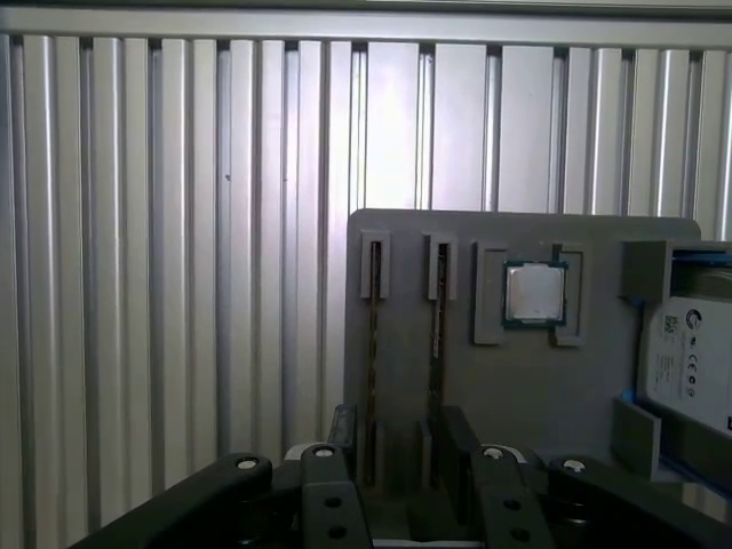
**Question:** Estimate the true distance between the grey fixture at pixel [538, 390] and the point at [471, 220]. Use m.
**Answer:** approximately 0.107 m

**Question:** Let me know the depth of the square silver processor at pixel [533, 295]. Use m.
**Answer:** approximately 0.248 m

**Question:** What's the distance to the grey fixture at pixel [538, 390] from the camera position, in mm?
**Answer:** approximately 264 mm

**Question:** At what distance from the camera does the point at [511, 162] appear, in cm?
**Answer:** approximately 26.3 cm

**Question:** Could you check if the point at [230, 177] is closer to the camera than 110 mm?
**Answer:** no

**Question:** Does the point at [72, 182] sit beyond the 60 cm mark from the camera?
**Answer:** no

